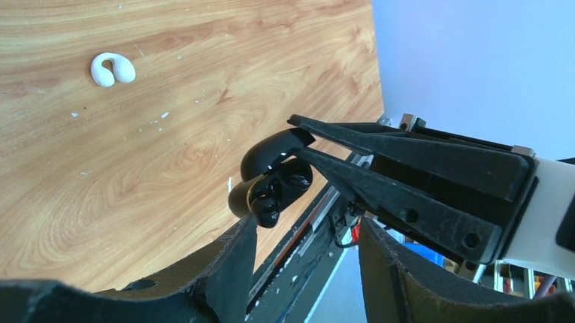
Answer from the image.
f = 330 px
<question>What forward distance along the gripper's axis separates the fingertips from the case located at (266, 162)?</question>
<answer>3.3 centimeters</answer>
